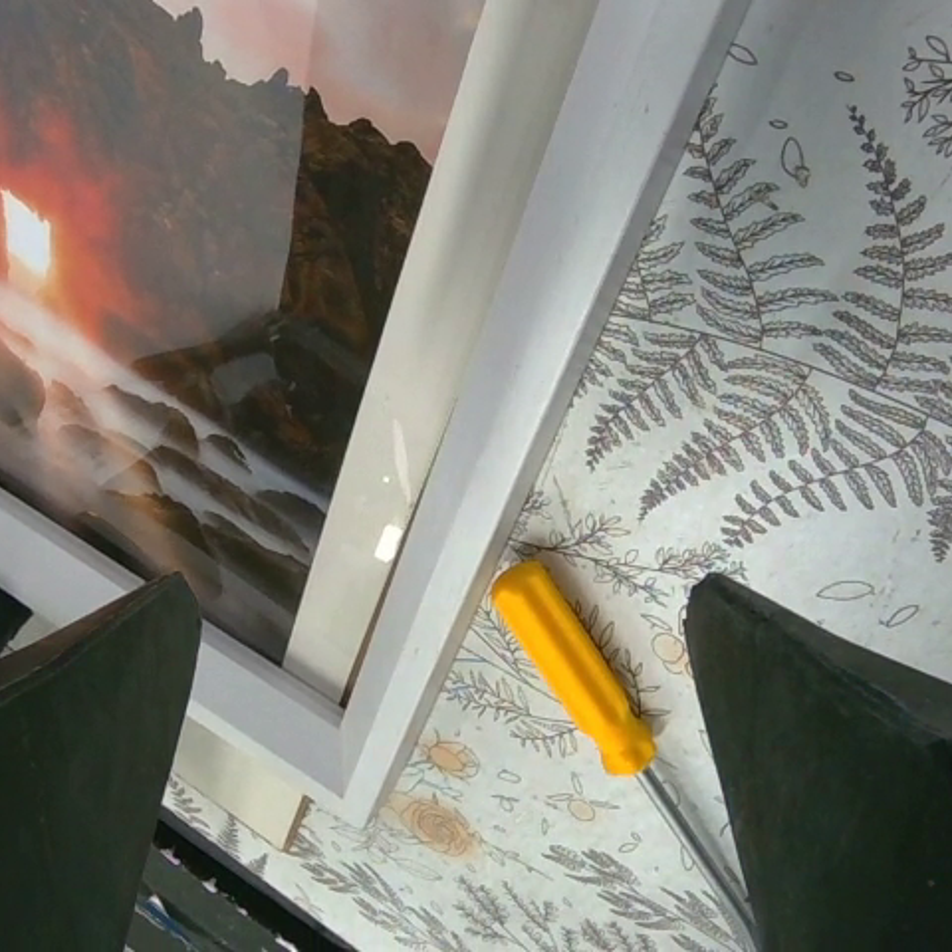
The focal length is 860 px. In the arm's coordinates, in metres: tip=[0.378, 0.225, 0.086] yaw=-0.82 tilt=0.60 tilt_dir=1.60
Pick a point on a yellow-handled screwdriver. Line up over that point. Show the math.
Yellow-handled screwdriver: at (538, 615)
Where the gripper would land: (593, 420)
Offset right in the picture ≈ -0.006 m
Offset up in the picture ≈ -0.052 m
Picture right, in the arm's axes = (cos(yaw), sin(yaw)) = (cos(-0.82), sin(-0.82)) = (0.682, -0.731)
Picture up, in the arm's axes = (-sin(yaw), cos(yaw)) = (0.731, 0.682)
Move = offset right × picture right + offset up × picture up = -0.006 × (0.682, -0.731) + (-0.052) × (0.731, 0.682) = (-0.042, -0.031) m
Target = tip + move = (0.378, 0.225) + (-0.042, -0.031) = (0.336, 0.194) m
Distance to move = √((-0.042)² + (-0.031)²) = 0.052 m
Lined up to begin with (within 0.02 m)? 0.052 ≥ 0.02, so no
